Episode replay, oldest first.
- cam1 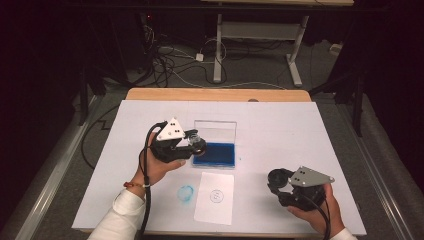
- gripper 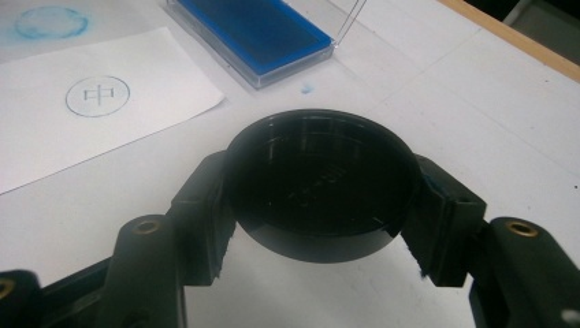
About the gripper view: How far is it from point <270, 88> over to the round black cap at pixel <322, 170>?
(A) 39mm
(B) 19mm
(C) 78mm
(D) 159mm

(D) 159mm

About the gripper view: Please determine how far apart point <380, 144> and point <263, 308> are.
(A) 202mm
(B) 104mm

(B) 104mm

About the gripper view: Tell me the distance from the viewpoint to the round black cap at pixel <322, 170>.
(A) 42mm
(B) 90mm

(B) 90mm

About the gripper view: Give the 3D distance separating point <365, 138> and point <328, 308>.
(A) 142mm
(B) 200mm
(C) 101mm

(C) 101mm

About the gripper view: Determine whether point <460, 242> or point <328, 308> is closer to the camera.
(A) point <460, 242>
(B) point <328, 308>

(A) point <460, 242>

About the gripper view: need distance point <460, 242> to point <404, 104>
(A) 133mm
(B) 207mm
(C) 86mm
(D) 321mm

(B) 207mm

